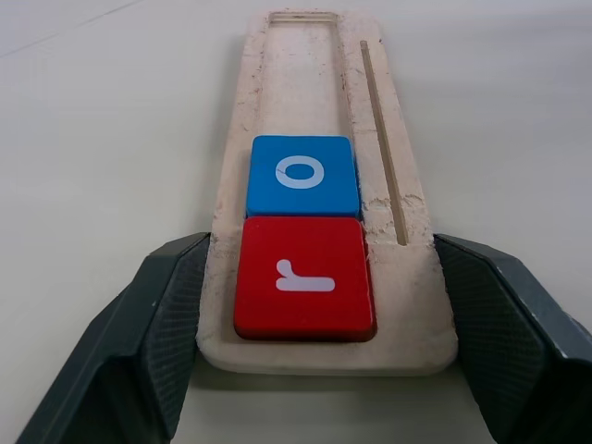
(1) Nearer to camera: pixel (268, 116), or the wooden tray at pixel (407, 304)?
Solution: the wooden tray at pixel (407, 304)
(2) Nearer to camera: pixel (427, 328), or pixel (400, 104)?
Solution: pixel (427, 328)
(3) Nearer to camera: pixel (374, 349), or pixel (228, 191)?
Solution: pixel (374, 349)
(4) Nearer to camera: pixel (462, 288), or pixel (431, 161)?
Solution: pixel (462, 288)
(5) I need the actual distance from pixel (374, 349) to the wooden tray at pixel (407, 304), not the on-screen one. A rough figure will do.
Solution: 14 mm
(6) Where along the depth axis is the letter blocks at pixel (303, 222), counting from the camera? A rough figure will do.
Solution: 95 mm
